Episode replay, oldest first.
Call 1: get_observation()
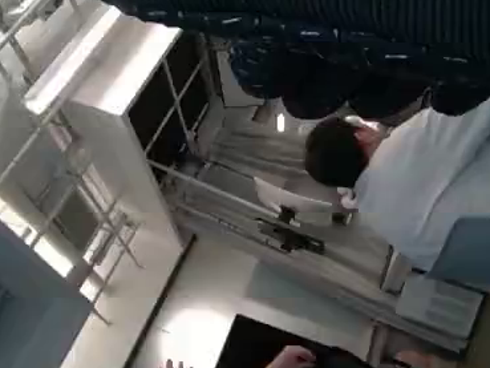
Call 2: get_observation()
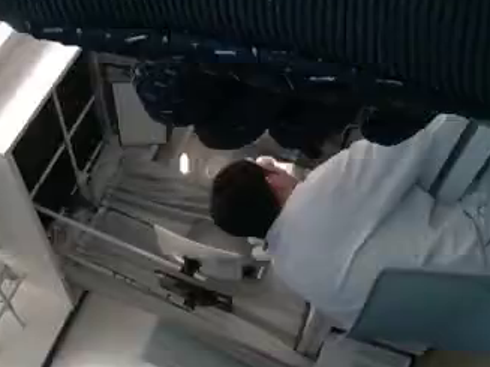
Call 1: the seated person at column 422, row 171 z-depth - 109.9 cm
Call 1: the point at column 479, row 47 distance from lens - 6.8 cm
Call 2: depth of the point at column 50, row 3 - 8.9 cm
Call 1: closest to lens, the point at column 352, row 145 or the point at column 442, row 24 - the point at column 442, row 24
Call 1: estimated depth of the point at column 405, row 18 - 7.0 cm
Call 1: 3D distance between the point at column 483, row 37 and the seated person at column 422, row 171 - 108.9 cm
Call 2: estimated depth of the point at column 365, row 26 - 7.5 cm
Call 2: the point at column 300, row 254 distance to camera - 124.4 cm
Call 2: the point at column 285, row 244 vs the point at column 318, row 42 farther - the point at column 285, row 244
